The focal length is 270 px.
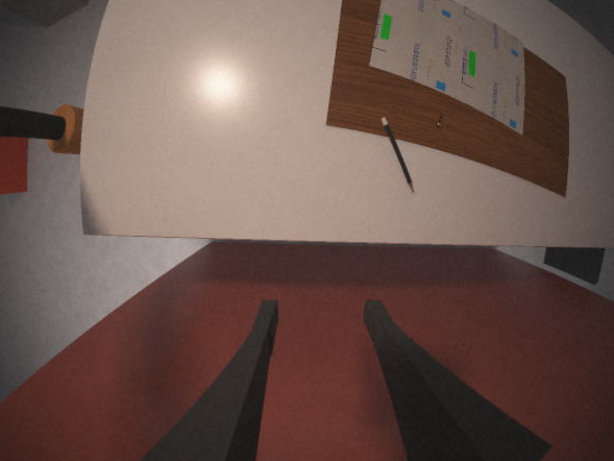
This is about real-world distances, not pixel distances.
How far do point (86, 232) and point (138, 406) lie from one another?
30.9cm

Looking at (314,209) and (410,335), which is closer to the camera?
(314,209)

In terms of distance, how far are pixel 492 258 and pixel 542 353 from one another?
786 millimetres

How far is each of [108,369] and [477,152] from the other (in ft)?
2.137

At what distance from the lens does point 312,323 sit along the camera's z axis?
489mm

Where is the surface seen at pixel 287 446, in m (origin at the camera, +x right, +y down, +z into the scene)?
(-0.019, 0.224, 0.213)

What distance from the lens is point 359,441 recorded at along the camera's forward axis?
221 mm

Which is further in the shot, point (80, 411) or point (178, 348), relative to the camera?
point (178, 348)

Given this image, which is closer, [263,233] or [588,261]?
[263,233]

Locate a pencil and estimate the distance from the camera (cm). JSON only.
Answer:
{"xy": [397, 152], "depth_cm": 34.2}

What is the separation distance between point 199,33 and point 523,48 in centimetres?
58.8

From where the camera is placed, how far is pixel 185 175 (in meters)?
0.349

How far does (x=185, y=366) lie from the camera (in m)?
0.328

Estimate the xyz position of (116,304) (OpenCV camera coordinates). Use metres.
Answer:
(-1.071, 0.408, 1.198)

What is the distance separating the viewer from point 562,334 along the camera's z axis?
1.180ft

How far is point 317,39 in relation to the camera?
319 mm

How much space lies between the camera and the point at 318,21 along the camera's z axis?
314mm

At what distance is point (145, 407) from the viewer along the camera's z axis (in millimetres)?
233
